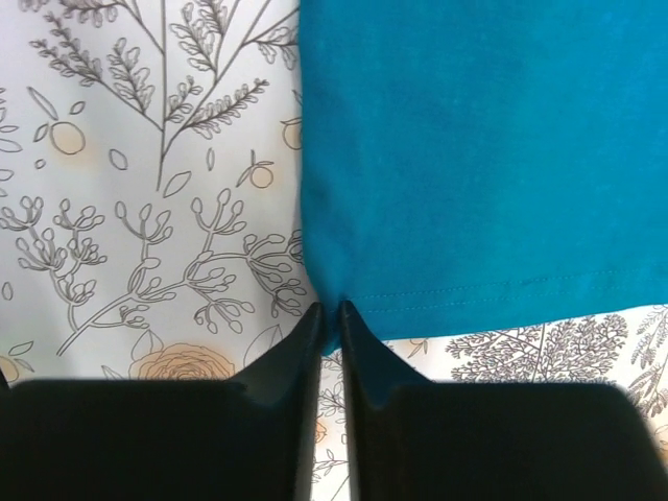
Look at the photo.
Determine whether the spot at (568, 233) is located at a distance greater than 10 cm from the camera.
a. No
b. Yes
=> b
